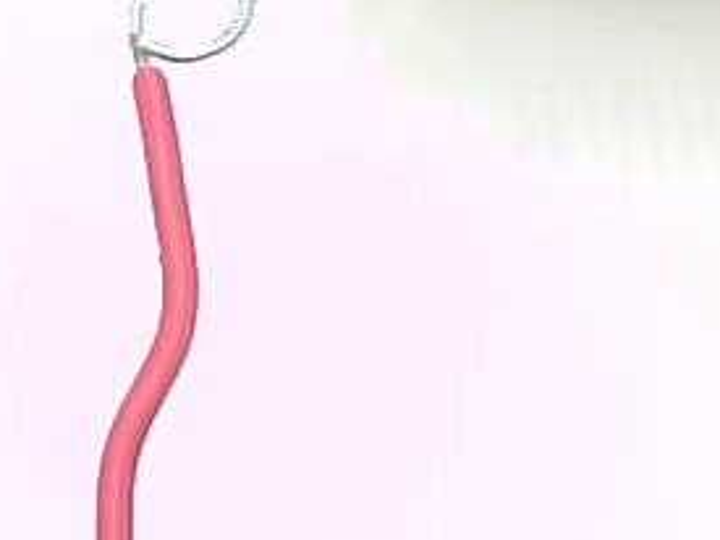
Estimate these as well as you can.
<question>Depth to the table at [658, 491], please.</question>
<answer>About 0.280 metres</answer>
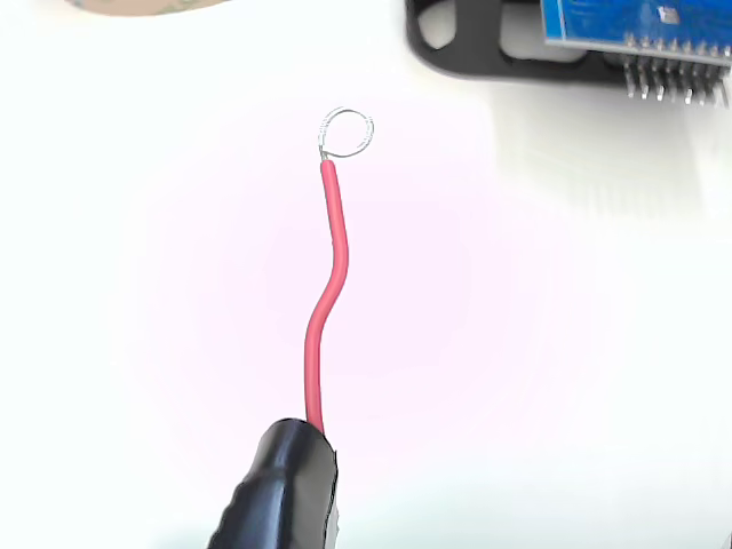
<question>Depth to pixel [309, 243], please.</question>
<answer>About 0.299 metres</answer>
